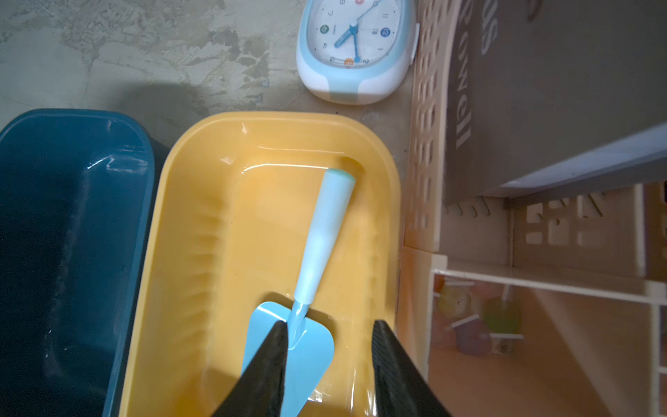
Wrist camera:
> The spot occupied by the pale blue handle near x=337, y=187 is where the blue shovel near x=311, y=341 needs to end up; what move in the camera's left/right, up/down and forward/back directions gets it there? Use centimetres. Positive means right and up and forward.
(+2.0, +11.5, -0.9)
> The pale blue handle narrower than 1 centimeter? Answer yes or no.
No
> Which direction in the image, down or up, should the blue shovel be moved toward the yellow box near x=246, y=164?
up
